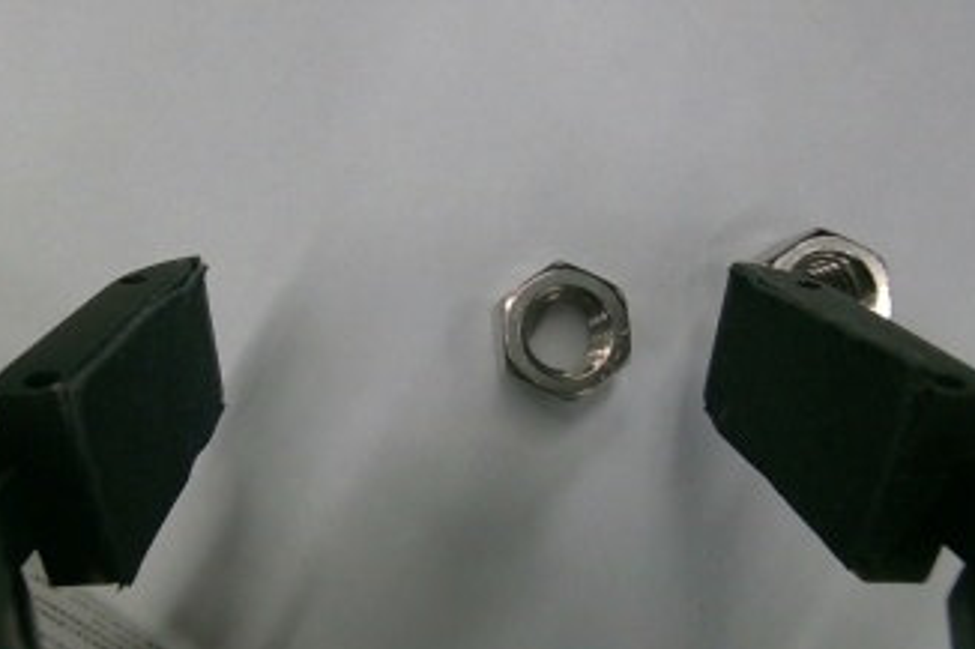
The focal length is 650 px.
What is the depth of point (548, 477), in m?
0.116
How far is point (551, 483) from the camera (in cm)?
11.6
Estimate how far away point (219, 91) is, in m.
0.119
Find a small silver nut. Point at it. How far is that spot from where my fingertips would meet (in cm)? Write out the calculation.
Where the fingertips would meet: pixel (456, 331), depth ≈ 10.8 cm
Small silver nut: pixel (560, 282), depth ≈ 10.6 cm
Ahead = object depth - fingertip depth = 10.6 - 10.8 = -0.2 cm
Right of the fingertips ≈ 1.7 cm
Down from the fingertips ≈ -0.8 cm
Distance = √(ahead² + right² + down²) = √((-0.2)² + 1.7² + (-0.8)²) = 1.9 cm
